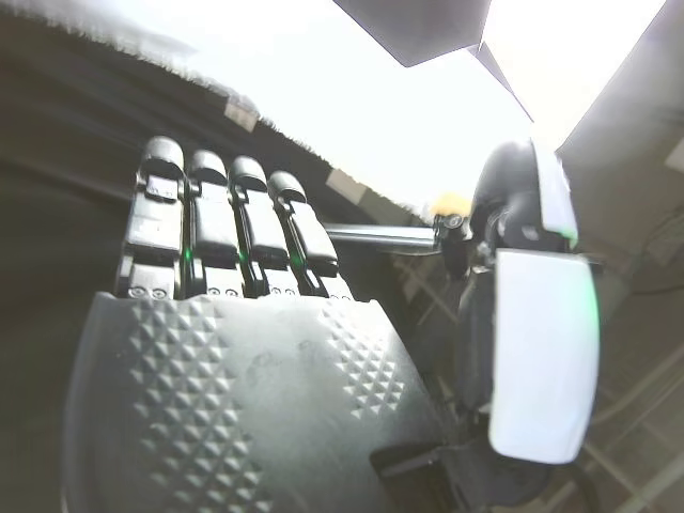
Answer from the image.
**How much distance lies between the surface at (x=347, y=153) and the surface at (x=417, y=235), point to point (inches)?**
That's roughly 6.1 inches.

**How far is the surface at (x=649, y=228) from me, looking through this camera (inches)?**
It's roughly 68.2 inches from the lens.

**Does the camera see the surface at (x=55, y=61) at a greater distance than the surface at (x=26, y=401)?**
yep

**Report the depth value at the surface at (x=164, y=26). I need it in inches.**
13.2 inches.

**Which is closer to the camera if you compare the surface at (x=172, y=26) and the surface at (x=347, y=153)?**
the surface at (x=172, y=26)

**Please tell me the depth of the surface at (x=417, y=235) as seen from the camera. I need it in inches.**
About 20.7 inches.

